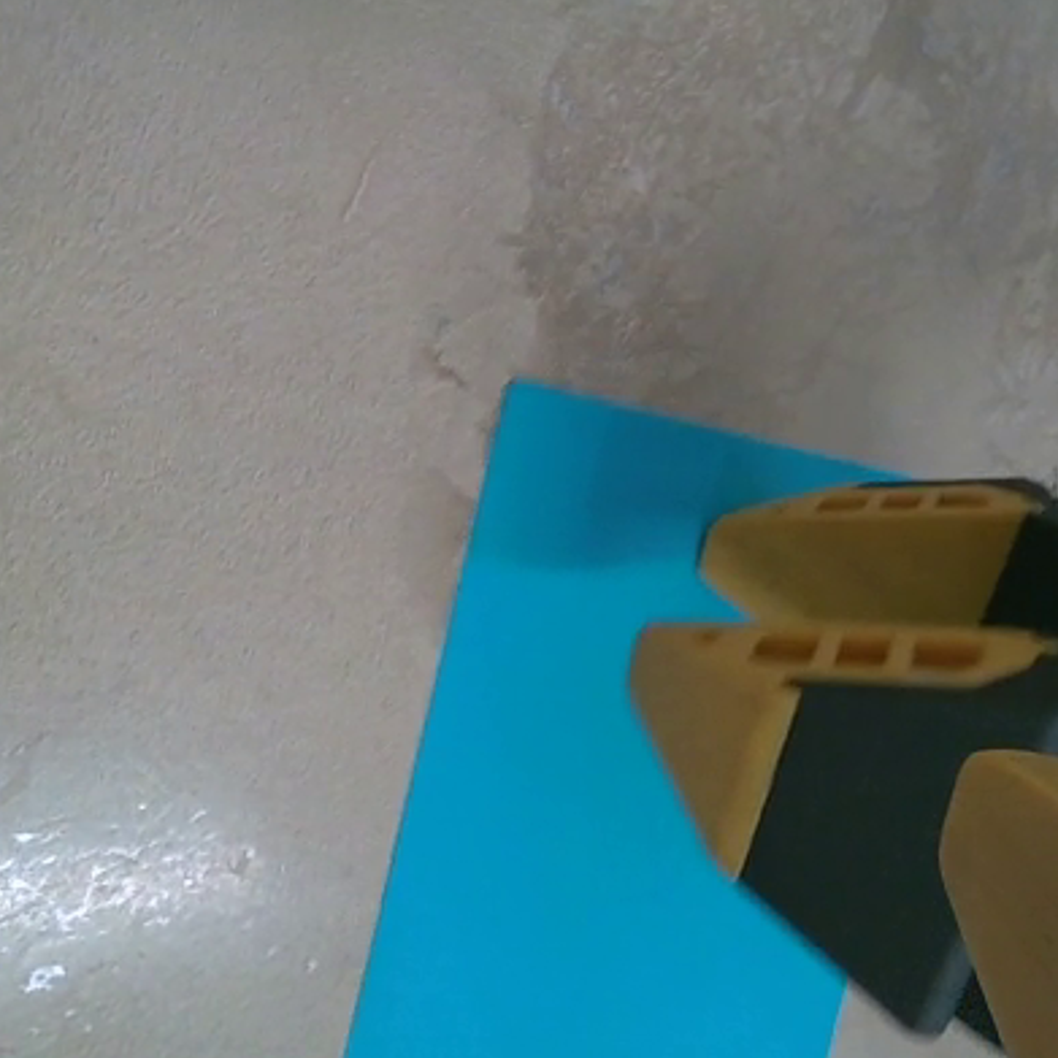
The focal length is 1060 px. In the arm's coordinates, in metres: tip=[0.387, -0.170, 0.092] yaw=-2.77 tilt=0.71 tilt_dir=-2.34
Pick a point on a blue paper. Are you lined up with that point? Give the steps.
Blue paper: at (561, 926)
Where the gripper would land if it went straight down: (92, 585)
Gap right in the picture ≈ 0.103 m
Gap up in the picture ≈ -0.100 m
Picture right, in the arm's axes = (cos(yaw), sin(yaw)) = (cos(-2.77), sin(-2.77)) = (-0.932, -0.363)
Picture up, in the arm's axes = (-sin(yaw), cos(yaw)) = (0.363, -0.932)
Move = gap right × picture right + gap up × picture up = 0.103 × (-0.932, -0.363) + (-0.100) × (0.363, -0.932) = (-0.132, 0.056) m
Target = tip + move = (0.387, -0.170) + (-0.132, 0.056) = (0.255, -0.114) m
Distance to move = √((-0.132)² + 0.056²) = 0.143 m
Lined up (within 0.02 m)? 0.143 ≥ 0.02, so no
